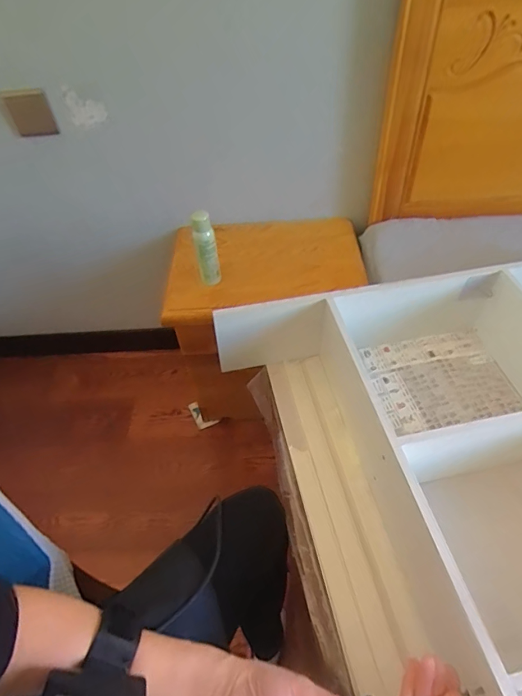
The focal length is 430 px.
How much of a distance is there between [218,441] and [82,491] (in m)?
0.367

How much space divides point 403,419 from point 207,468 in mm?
611

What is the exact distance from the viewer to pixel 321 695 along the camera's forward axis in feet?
1.159

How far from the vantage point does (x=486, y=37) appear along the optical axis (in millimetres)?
779

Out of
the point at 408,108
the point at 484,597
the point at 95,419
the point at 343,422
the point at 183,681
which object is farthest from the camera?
the point at 95,419

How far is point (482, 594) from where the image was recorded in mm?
521

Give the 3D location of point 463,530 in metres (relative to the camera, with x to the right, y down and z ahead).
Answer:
(0.269, 0.241, 0.572)

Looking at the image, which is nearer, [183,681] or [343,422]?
[183,681]

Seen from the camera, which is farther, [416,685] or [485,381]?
[485,381]

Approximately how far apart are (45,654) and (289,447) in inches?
16.68

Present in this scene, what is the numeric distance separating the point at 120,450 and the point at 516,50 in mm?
1263

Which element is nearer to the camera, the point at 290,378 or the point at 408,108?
the point at 290,378

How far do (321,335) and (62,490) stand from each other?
804 mm

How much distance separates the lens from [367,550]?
1.938 ft

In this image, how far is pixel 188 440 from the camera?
1.205 m

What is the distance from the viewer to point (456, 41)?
78.1cm

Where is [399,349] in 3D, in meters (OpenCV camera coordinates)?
(0.258, 0.004, 0.807)

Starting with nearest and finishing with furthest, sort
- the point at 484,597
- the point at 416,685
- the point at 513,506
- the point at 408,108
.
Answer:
the point at 416,685
the point at 484,597
the point at 513,506
the point at 408,108

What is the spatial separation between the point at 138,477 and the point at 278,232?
2.408 ft

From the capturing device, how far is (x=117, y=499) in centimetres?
110.1

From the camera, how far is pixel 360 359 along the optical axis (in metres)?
0.777

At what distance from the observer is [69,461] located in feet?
3.805

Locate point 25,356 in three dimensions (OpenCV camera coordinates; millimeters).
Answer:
(-758, 26, 1390)
